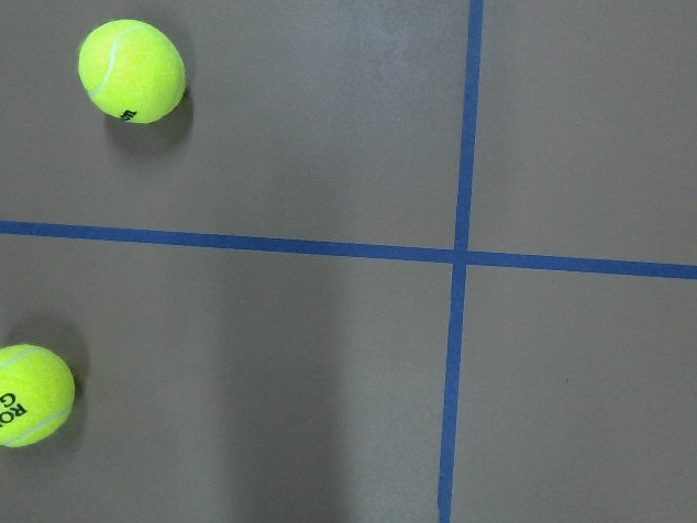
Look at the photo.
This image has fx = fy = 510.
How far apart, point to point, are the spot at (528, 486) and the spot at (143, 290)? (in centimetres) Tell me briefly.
Estimated: 31.9 centimeters.
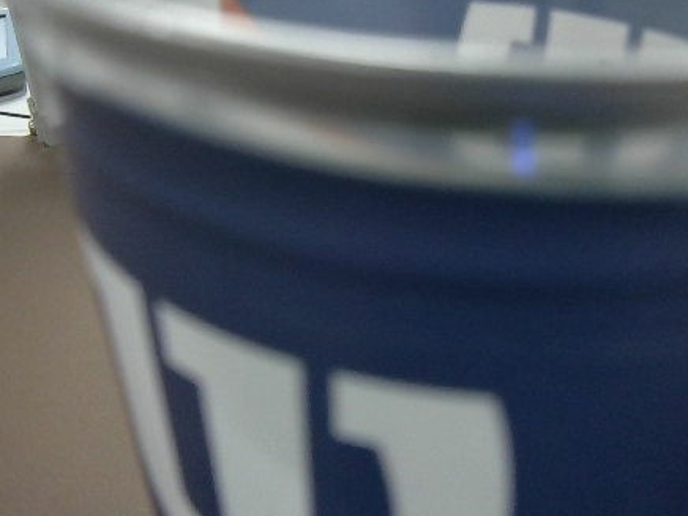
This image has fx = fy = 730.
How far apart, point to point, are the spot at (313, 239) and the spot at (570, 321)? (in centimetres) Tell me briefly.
Estimated: 3.8 centimeters.
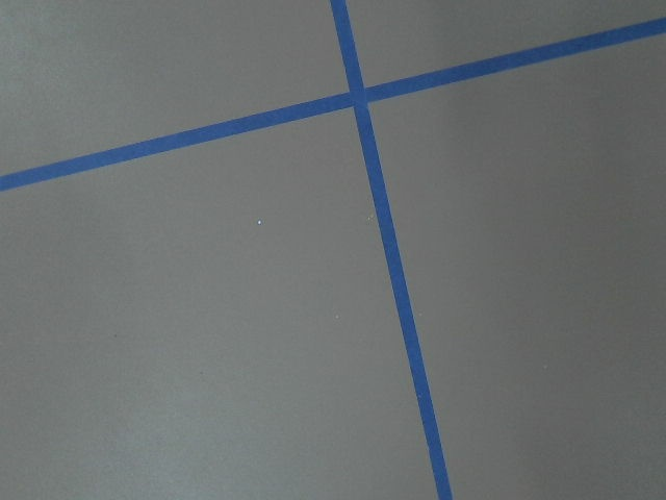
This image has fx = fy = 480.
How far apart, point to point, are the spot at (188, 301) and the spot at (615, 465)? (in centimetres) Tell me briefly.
Estimated: 33.9 centimeters.
